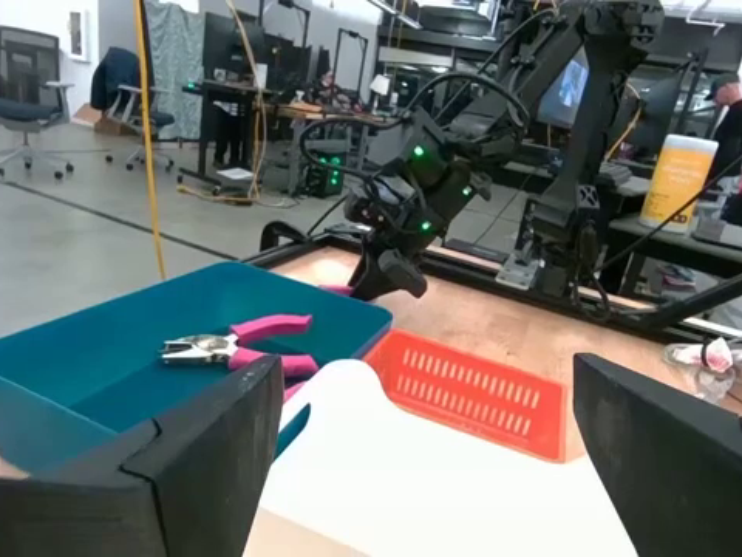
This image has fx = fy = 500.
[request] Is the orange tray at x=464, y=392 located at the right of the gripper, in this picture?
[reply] yes
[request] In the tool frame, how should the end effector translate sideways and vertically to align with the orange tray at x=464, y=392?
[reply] right by 6.5 cm; down by 18.6 cm
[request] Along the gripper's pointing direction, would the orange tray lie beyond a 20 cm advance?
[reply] yes
